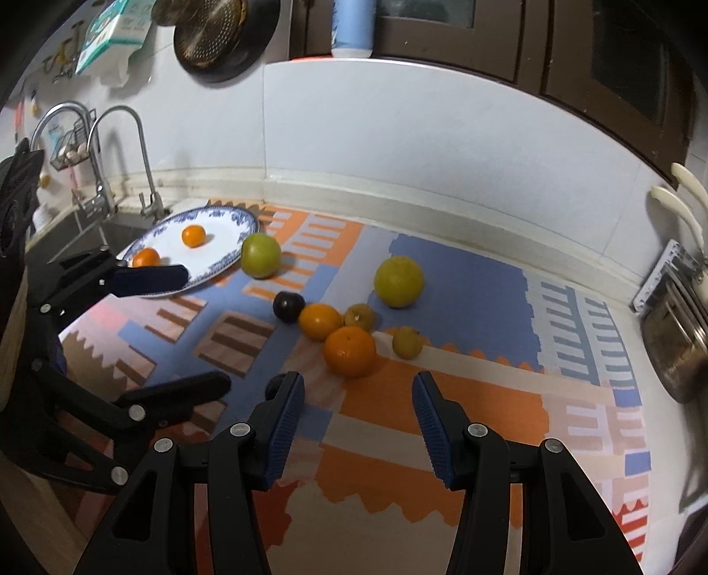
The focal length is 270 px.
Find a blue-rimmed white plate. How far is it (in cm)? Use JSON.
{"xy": [230, 220], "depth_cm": 36.7}
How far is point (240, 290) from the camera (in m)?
0.273
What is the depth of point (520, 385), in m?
0.213
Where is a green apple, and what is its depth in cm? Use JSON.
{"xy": [260, 255], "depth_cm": 26.4}
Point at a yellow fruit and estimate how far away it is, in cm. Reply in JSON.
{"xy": [398, 281], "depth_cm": 24.6}
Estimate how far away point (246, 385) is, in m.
0.197
